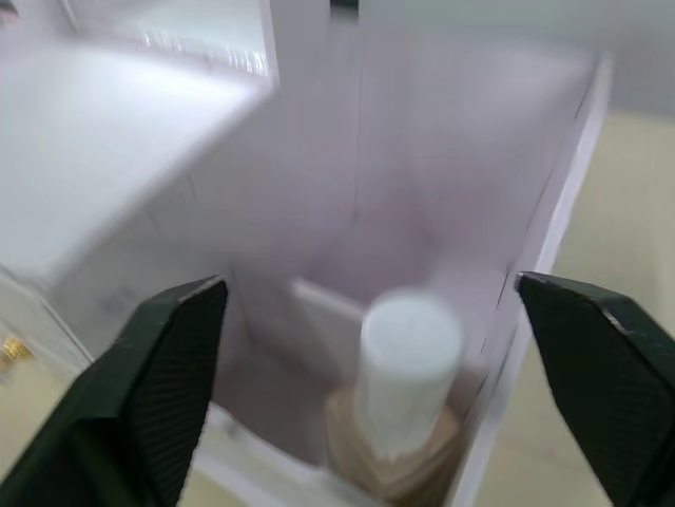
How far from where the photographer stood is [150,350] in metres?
0.063

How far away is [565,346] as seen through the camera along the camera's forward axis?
0.270ft

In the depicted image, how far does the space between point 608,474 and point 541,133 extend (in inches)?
6.53

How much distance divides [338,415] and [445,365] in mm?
53

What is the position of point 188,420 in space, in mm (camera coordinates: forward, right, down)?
(72, -26, 30)

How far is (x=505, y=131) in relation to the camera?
0.205m

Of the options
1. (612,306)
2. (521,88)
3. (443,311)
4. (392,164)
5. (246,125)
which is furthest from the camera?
(392,164)

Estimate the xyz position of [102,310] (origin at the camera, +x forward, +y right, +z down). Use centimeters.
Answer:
(12.2, -6.9, 1.8)

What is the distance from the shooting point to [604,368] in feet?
0.229

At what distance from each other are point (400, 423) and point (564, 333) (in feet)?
0.164

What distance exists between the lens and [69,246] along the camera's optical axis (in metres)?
0.112

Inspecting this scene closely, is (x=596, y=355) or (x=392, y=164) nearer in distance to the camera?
(x=596, y=355)

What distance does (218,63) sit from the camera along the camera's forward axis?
19.9 cm

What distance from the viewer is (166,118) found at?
166mm

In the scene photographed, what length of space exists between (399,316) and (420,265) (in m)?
0.173

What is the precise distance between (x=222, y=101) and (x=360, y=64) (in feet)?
0.282

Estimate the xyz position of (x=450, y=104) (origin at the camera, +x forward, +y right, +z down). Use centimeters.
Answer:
(21.3, 5.7, -7.3)

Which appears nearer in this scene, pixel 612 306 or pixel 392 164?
pixel 612 306

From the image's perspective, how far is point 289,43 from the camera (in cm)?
16.2

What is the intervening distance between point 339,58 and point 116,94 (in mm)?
103

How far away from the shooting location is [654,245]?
0.288 metres

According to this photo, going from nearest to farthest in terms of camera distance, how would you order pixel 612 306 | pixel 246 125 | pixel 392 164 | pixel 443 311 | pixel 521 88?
pixel 612 306 < pixel 443 311 < pixel 246 125 < pixel 521 88 < pixel 392 164
